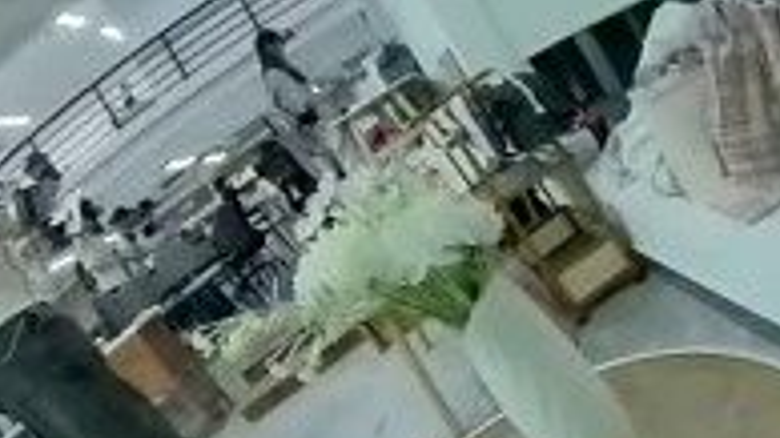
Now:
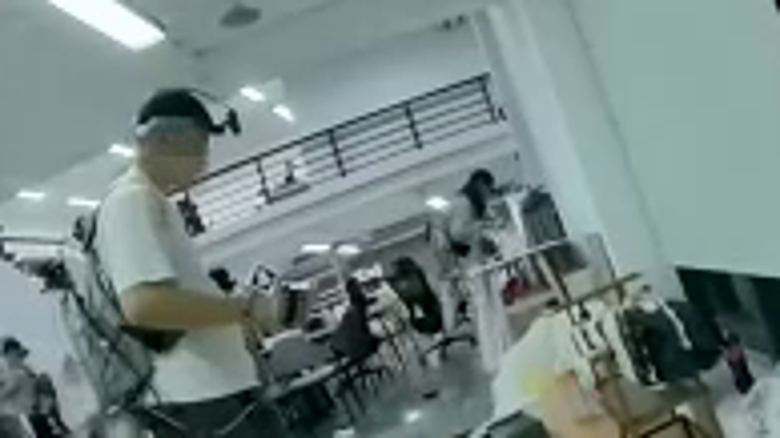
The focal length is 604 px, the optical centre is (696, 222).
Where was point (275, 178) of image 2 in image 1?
[116, 102]
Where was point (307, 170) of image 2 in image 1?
[147, 85]
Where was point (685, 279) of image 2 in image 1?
[535, 61]
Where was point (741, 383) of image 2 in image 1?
[601, 138]
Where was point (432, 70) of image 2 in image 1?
out of view
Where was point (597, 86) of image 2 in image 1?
out of view
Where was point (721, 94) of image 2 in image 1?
out of view
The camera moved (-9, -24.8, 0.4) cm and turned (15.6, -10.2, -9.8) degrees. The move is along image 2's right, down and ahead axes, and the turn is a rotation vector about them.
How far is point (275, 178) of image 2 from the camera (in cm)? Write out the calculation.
Match in image 1: (116, 102)
Lens distortion: too large to triangulate
Estimated depth ≈ 561.9 cm
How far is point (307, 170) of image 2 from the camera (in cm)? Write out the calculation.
Match in image 1: (147, 85)
Lens distortion: too large to triangulate
Estimated depth ≈ 561.8 cm
